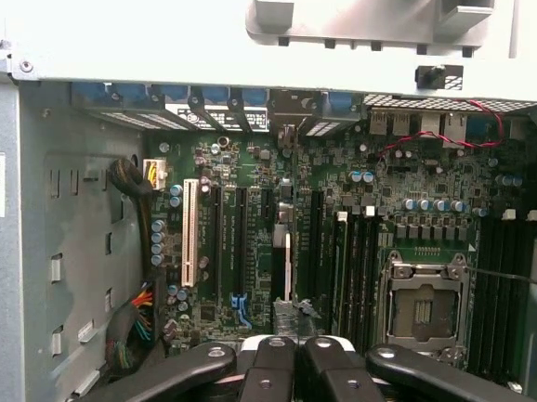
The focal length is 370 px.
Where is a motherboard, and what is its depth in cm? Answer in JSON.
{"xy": [354, 224], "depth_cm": 29.8}
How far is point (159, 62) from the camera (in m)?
0.145
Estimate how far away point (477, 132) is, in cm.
29.4
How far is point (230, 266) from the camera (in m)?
0.305
